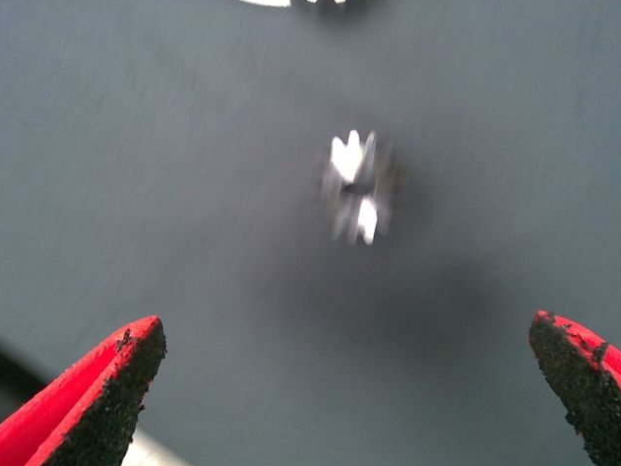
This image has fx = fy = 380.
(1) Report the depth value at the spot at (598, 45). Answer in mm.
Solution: 152 mm
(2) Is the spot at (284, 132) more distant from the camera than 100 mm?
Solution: yes
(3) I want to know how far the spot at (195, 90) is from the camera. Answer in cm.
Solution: 18 cm
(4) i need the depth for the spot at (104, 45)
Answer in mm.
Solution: 169 mm
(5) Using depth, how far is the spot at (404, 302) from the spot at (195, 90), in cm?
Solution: 15 cm
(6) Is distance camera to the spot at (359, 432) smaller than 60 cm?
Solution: yes
